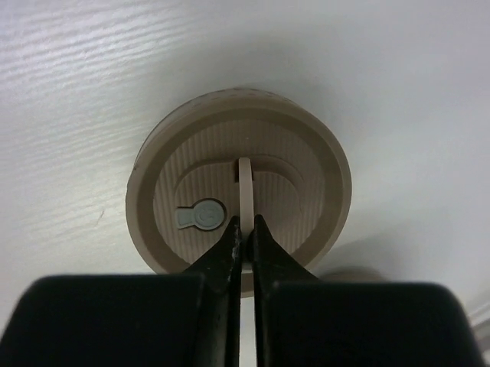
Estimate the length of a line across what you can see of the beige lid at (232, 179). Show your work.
Real size ~ 10.9 cm
Opposite edges: (128, 183), (349, 175)
Apparent size = sqrt((349 - 128)**2 + (183 - 175)**2) = 221 px
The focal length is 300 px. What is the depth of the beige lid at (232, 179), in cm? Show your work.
Distance = focal length * real size / apparent size = 300 * 10.9 / 221 = 14.8 cm
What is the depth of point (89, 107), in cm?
14.6
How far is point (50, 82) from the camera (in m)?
0.138
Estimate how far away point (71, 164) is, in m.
0.153
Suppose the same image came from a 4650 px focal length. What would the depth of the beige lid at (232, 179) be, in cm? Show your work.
Distance = focal length * real size / apparent size = 4650 * 10.9 / 221 = 229.3 cm
